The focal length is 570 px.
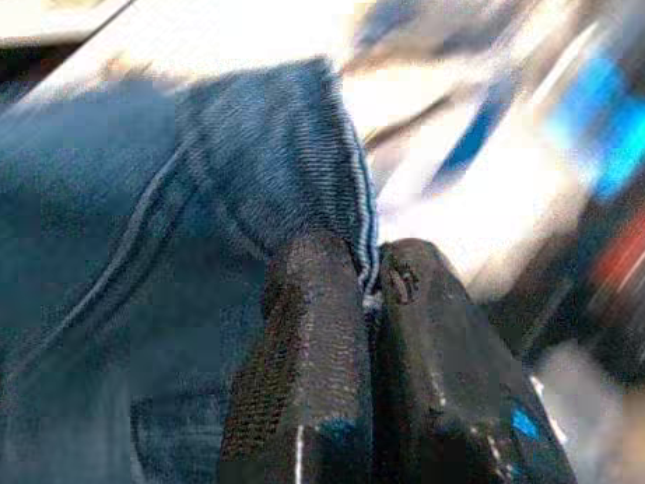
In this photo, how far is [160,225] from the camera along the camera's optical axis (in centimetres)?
11.5

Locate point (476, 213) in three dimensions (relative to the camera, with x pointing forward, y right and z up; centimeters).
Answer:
(43.2, 11.8, 2.2)

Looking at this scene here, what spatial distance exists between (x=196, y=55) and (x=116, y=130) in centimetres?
54.1

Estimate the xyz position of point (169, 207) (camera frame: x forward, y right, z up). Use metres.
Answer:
(0.113, -0.031, 0.007)

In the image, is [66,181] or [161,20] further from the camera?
[161,20]

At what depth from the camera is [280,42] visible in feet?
1.97

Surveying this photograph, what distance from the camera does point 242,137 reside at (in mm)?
109

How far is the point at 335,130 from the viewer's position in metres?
0.10

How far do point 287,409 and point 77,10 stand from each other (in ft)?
3.37

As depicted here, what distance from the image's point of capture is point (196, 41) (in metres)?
0.65

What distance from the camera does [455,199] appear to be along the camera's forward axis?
0.45m

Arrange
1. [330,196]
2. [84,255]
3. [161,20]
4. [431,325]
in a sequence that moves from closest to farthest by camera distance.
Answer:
1. [431,325]
2. [330,196]
3. [84,255]
4. [161,20]

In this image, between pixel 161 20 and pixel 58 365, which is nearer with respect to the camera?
pixel 58 365

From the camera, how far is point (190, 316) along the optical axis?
0.418 feet

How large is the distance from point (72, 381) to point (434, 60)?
0.53m

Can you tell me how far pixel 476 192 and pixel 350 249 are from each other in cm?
38.2

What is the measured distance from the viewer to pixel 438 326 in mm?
68

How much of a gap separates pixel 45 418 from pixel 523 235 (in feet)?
1.11

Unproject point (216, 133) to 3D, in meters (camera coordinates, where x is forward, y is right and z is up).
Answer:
(0.111, -0.021, 0.022)

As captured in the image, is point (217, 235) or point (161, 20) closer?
point (217, 235)

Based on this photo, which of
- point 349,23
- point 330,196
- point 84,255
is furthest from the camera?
point 349,23

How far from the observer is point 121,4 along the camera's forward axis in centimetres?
89.4
